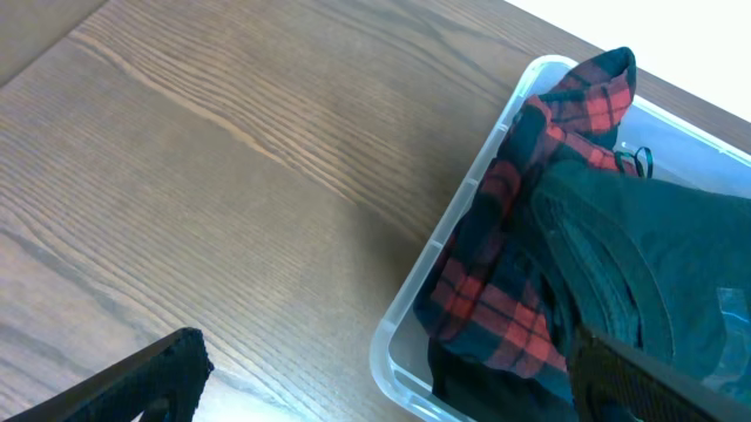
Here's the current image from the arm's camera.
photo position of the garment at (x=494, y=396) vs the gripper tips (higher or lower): lower
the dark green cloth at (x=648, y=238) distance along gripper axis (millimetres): 116
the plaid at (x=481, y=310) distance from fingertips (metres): 0.160
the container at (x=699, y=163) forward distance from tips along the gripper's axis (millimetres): 209
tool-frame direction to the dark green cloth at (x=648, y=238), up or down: down
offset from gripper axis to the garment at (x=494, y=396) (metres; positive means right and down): [0.077, 0.146]
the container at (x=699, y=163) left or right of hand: right
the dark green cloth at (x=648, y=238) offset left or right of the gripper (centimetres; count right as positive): 15.4
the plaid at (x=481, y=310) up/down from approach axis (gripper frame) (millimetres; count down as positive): 88
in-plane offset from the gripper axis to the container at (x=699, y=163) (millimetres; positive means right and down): [250, 22]
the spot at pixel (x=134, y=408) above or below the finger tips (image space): below
